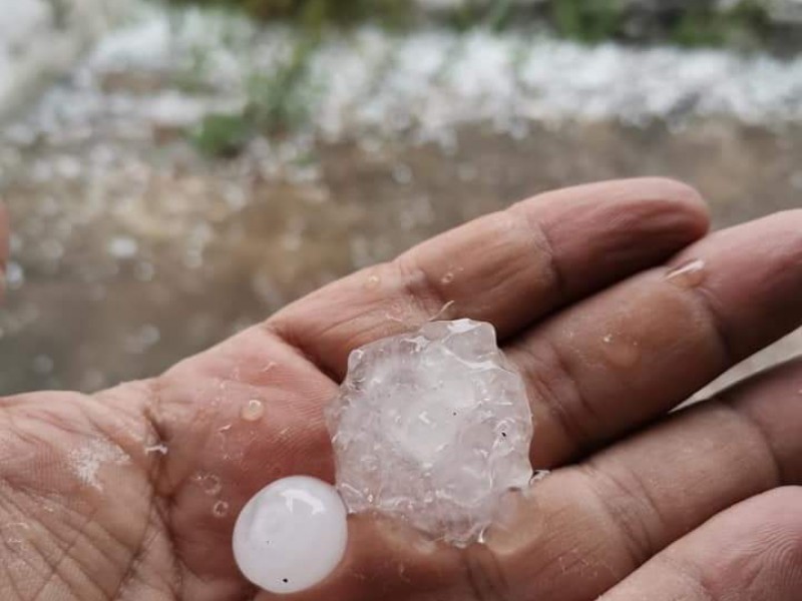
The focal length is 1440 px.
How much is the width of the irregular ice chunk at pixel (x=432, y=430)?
3.2 cm
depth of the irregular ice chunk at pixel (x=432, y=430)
22.5 cm
